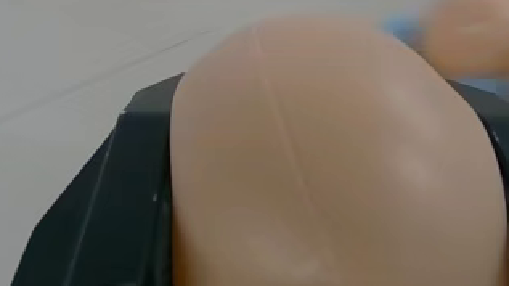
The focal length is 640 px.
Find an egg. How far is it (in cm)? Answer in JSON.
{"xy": [341, 254], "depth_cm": 5.9}
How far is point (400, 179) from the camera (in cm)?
6.1
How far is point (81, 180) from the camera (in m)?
0.067
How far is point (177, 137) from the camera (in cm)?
6.9
